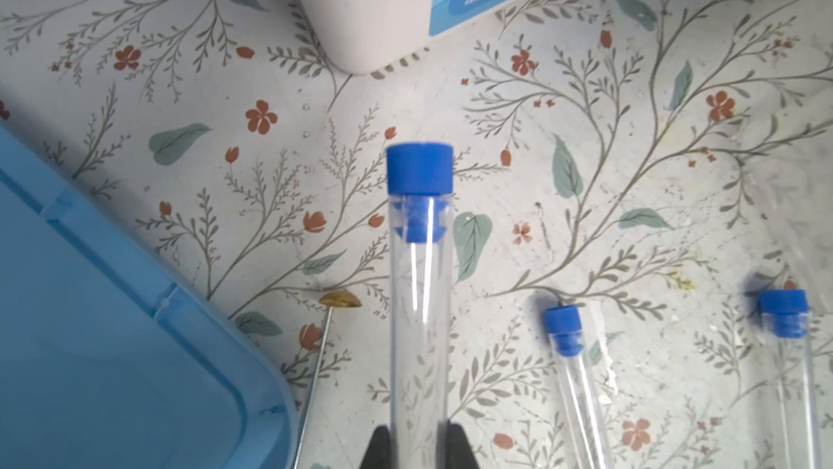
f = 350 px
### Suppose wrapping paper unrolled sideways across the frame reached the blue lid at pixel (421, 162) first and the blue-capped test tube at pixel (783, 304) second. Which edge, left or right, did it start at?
left

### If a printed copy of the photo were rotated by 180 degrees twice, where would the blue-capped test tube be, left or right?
right

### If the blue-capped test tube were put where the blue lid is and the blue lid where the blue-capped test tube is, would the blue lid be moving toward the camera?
no

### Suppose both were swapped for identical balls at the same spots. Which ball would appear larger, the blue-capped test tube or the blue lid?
the blue lid

